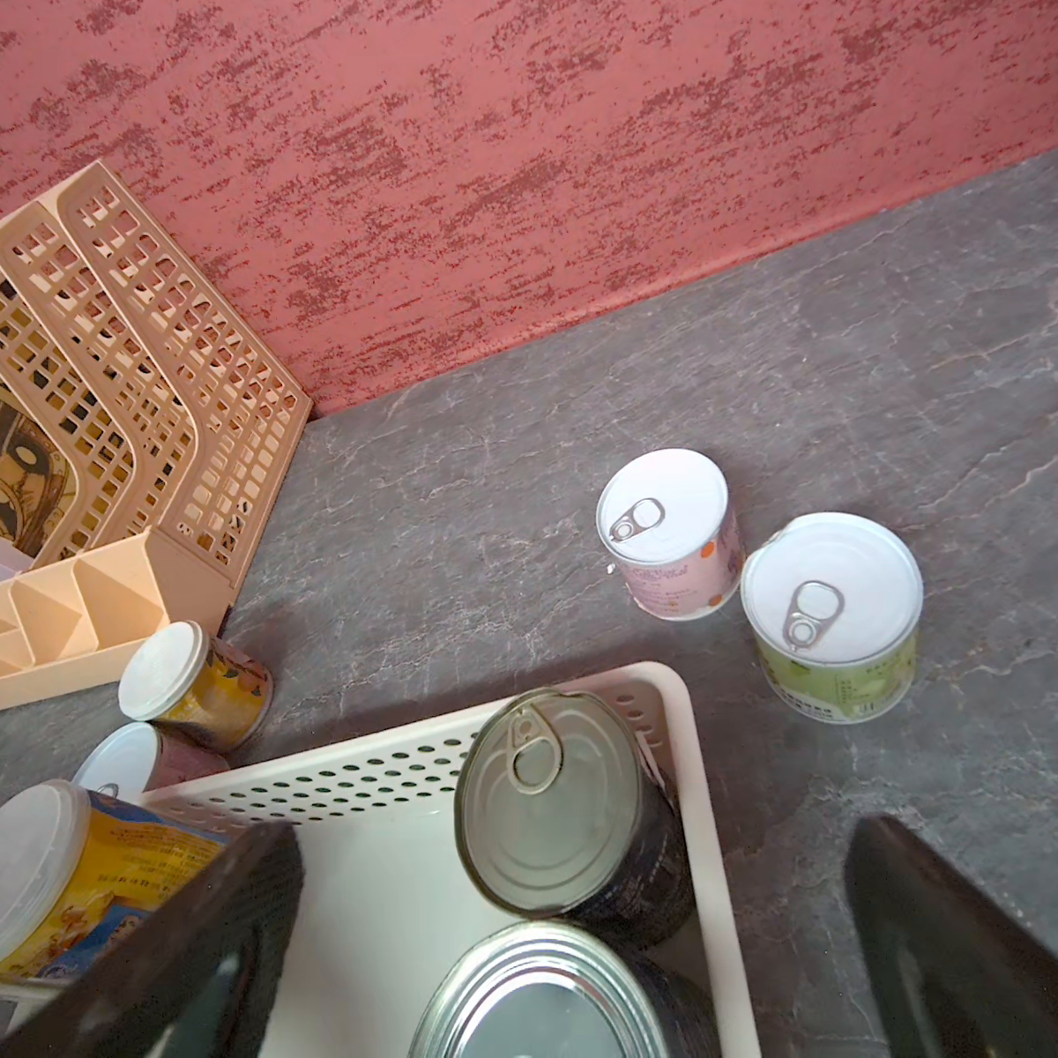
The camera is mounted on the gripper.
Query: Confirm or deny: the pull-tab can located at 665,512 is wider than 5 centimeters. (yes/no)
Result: yes
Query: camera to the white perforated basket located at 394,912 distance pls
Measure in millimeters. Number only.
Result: 320
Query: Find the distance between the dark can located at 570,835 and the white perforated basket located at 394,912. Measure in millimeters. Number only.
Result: 178
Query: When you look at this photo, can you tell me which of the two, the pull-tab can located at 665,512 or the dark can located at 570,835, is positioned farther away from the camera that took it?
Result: pull-tab can
